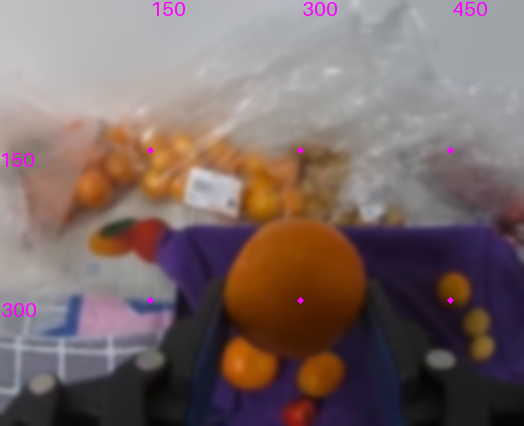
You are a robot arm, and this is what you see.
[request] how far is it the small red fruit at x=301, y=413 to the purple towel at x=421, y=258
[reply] 198 mm
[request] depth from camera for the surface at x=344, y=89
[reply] 338 mm
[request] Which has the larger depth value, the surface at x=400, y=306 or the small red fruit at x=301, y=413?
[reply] the surface at x=400, y=306
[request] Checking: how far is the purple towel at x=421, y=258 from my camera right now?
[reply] 345 mm
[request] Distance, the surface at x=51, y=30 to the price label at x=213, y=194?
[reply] 242 mm
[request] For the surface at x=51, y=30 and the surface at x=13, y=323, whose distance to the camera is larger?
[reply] the surface at x=51, y=30
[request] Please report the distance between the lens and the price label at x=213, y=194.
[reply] 351 mm
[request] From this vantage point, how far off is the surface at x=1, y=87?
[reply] 335 mm
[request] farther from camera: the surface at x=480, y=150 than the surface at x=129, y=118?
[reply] no
